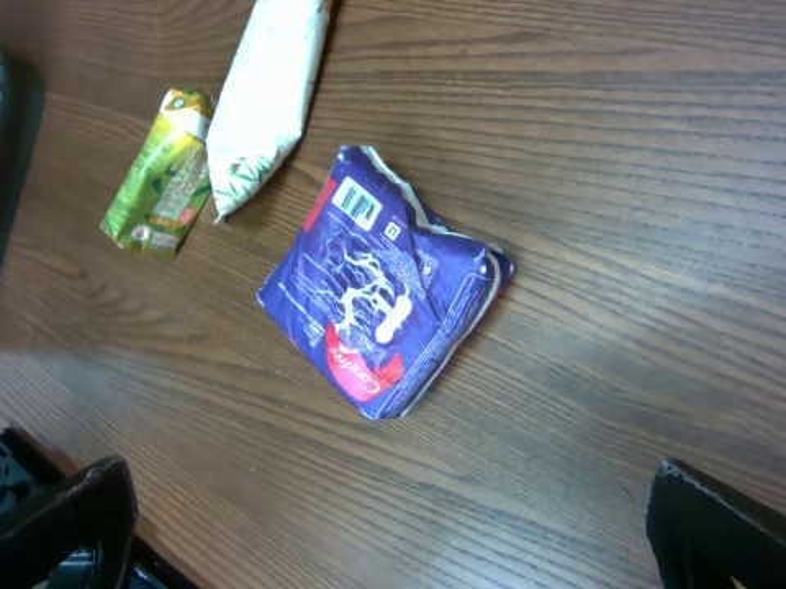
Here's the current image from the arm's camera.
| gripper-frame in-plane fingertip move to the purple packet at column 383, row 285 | left 0.004 m and down 0.054 m |
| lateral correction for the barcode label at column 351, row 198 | left |
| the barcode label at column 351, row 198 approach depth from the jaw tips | 0.244 m |
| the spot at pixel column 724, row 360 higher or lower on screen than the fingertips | higher |
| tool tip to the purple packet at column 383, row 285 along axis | 0.211 m |
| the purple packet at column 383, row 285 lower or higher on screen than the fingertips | higher |
